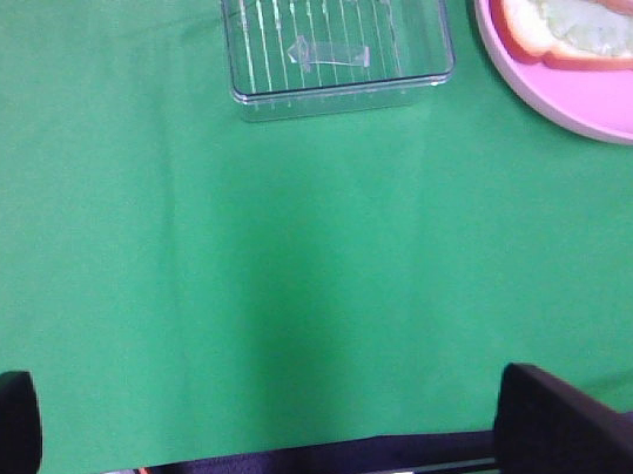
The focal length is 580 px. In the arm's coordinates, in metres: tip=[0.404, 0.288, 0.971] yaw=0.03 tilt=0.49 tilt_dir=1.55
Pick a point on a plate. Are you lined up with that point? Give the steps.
Plate: at (596, 105)
Spot straight below the gripper: (245, 355)
Offset right in the image ≈ 0.229 m
Offset up in the image ≈ 0.167 m
Image right, in the arm's axes = (cos(yaw), sin(yaw)) = (cos(0.03), sin(0.03)) = (1.000, 0.030)
Image up, in the arm's axes = (-sin(yaw), cos(yaw)) = (-0.030, 1.000)
Move = offset right * image right + offset up * image up = 0.229 * (1.000, 0.030) + 0.167 * (-0.030, 1.000) = (0.224, 0.174) m
New position = tip + move = (0.404, 0.288) + (0.224, 0.174) = (0.628, 0.462) m
Length of the move = sqrt(0.224^2 + 0.174^2) = 0.284 m
Lined up (within 0.02 m)? 0.284 >= 0.02, so no
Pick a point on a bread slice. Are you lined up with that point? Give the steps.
Bread slice: at (529, 40)
Spot straight below the gripper: (245, 355)
Offset right in the image ≈ 0.178 m
Offset up in the image ≈ 0.204 m
Image right, in the arm's axes = (cos(yaw), sin(yaw)) = (cos(0.03), sin(0.03)) = (1.000, 0.030)
Image up, in the arm's axes = (-sin(yaw), cos(yaw)) = (-0.030, 1.000)
Move = offset right * image right + offset up * image up = 0.178 * (1.000, 0.030) + 0.204 * (-0.030, 1.000) = (0.172, 0.209) m
New position = tip + move = (0.404, 0.288) + (0.172, 0.209) = (0.576, 0.497) m
Length of the move = sqrt(0.172^2 + 0.209^2) = 0.271 m
Lined up (within 0.02 m)? 0.271 >= 0.02, so no
